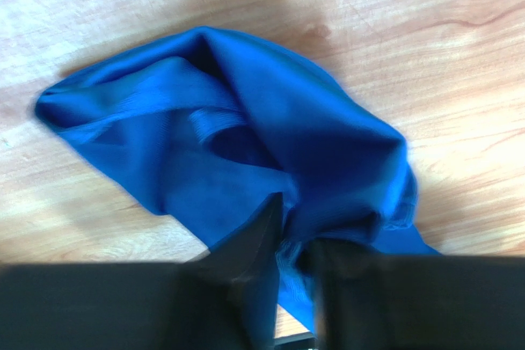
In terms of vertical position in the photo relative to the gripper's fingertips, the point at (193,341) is further down.
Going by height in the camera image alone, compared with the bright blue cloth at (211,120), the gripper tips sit lower.
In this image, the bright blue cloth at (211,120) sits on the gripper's left.
